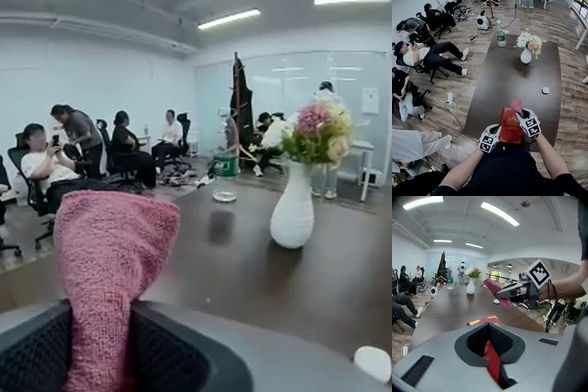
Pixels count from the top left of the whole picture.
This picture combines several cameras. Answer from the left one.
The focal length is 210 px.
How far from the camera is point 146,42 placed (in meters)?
3.699

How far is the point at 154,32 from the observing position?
351.1cm

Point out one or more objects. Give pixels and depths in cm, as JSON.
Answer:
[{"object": "cloth", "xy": [106, 315], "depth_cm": 8.6}]

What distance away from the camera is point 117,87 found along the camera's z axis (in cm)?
339.4

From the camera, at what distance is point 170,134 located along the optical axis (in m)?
3.982

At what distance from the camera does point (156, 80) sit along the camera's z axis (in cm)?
412.4

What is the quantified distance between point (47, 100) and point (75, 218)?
11.174ft

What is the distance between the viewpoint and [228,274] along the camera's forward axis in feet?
1.459

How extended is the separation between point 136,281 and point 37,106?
338.6 cm

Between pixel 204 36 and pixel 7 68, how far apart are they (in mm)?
4402

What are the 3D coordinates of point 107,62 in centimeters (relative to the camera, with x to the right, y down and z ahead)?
(-135.5, -240.0, 316.2)

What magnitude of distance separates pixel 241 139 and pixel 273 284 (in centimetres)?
213.7

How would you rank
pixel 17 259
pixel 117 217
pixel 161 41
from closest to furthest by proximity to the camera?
pixel 117 217 → pixel 17 259 → pixel 161 41

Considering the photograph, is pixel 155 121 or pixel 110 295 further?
pixel 155 121

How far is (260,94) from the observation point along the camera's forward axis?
449.1 centimetres

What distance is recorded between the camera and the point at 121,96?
348.9 cm

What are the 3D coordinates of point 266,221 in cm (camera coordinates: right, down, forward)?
(21.4, 7.4, 68.4)
